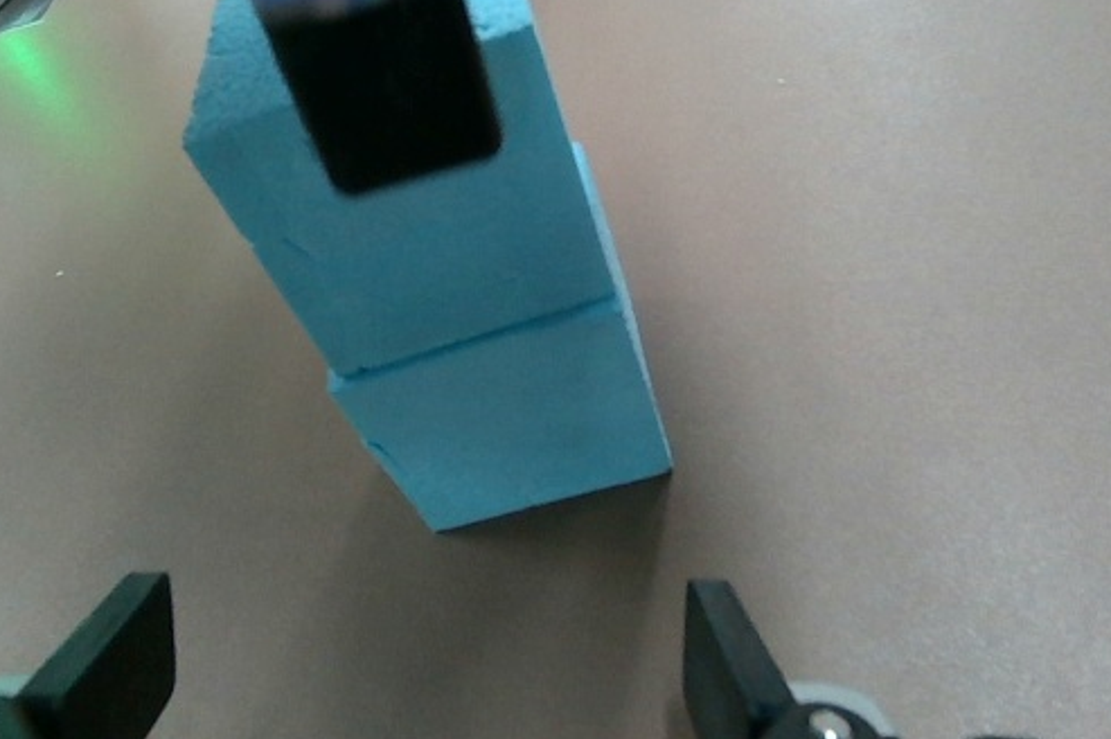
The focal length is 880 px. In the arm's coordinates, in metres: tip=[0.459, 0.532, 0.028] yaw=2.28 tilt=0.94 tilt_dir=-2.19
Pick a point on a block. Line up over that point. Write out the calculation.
Block: pixel (440, 260)
Where the gripper would land: (498, 669)
Error right in the picture ≈ 0.018 m, after correcting for the viewing angle (in raw pixels, the point is left of the landing spot)
Error up in the picture ≈ 0.038 m
Picture right, in the arm's axes = (cos(yaw), sin(yaw)) = (cos(2.28), sin(2.28)) = (-0.651, 0.759)
Picture up, in the arm's axes = (-sin(yaw), cos(yaw)) = (-0.759, -0.651)
Move = error right × picture right + error up × picture up = 0.018 × (-0.651, 0.759) + 0.038 × (-0.759, -0.651) = (-0.041, -0.011) m
Target = tip + move = (0.459, 0.532) + (-0.041, -0.011) = (0.418, 0.521) m
Distance to move = √((-0.041)² + (-0.011)²) = 0.042 m
Lined up before the move (within 0.02 m)? 0.042 ≥ 0.02, so no
